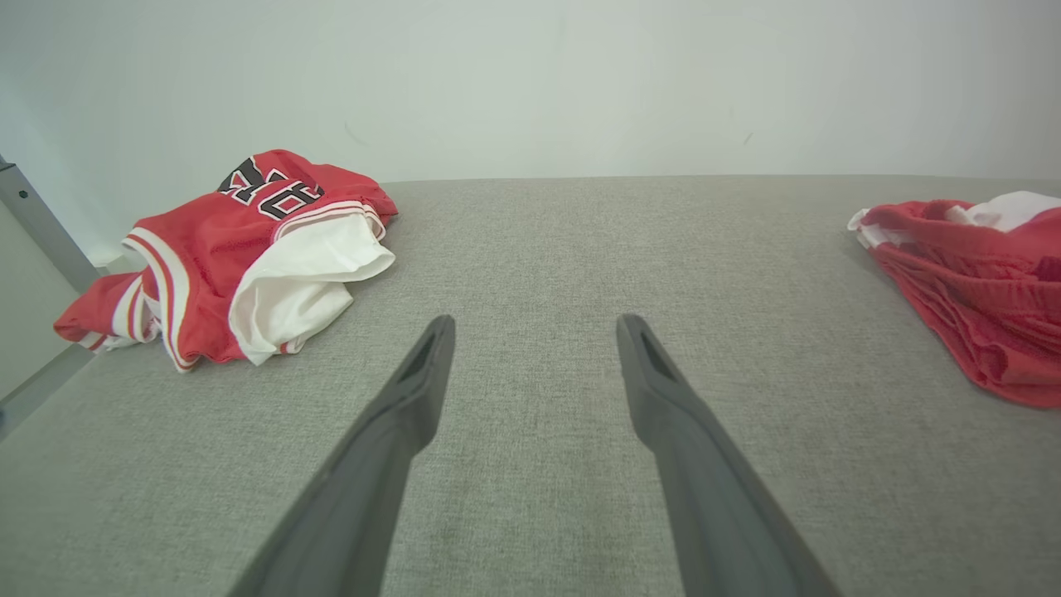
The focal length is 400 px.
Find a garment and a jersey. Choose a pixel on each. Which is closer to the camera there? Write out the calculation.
Garment: at (979, 283), depth ≈ 19.3 cm
Jersey: at (248, 248), depth ≈ 26.9 cm
Comparison: 19.3 < 26.9
Closer: garment
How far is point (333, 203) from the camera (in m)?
0.29
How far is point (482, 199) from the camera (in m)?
0.39
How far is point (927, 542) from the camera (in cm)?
14.5
